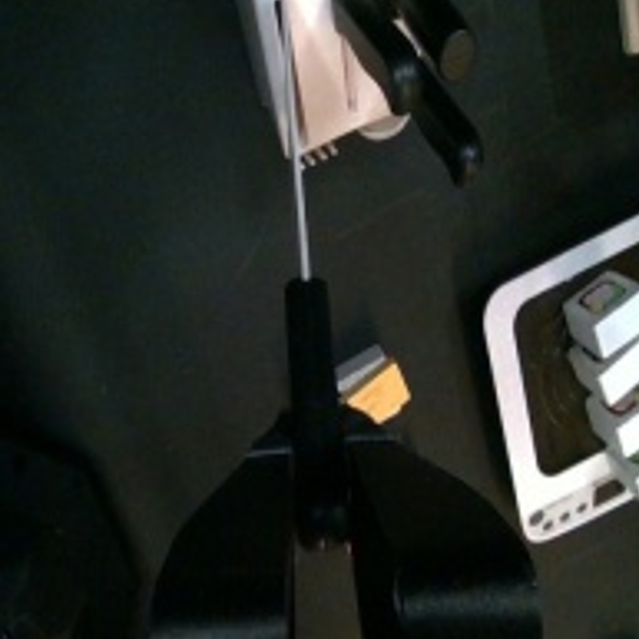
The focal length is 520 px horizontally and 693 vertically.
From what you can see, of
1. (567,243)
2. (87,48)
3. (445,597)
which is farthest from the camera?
(567,243)

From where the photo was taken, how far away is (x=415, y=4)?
0.629 feet

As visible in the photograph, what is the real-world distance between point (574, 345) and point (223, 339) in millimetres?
245

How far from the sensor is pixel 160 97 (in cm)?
32.4

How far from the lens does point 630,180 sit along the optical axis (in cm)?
37.3

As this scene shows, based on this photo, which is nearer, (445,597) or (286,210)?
(445,597)

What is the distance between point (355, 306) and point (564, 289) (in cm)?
14.2

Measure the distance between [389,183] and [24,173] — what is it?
0.235 metres

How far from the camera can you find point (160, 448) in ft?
1.241

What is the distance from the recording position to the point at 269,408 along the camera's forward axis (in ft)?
1.249

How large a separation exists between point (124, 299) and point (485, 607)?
322mm

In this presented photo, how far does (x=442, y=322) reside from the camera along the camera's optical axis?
0.382m

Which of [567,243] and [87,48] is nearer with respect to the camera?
[87,48]

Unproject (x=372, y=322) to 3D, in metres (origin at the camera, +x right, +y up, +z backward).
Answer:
(0.038, -0.002, -0.376)

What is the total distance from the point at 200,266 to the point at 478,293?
19.8 cm

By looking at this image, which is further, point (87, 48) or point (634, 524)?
point (634, 524)

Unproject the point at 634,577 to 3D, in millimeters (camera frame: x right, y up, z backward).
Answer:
(279, -172, -456)

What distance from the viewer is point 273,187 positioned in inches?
13.56

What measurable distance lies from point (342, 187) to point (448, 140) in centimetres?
14.6

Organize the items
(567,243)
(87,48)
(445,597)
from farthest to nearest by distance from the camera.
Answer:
(567,243) > (87,48) > (445,597)

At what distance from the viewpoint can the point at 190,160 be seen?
0.335 metres

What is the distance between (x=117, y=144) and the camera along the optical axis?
327 millimetres

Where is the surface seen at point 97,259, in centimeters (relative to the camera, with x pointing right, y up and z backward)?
(-14.8, 3.0, -34.2)
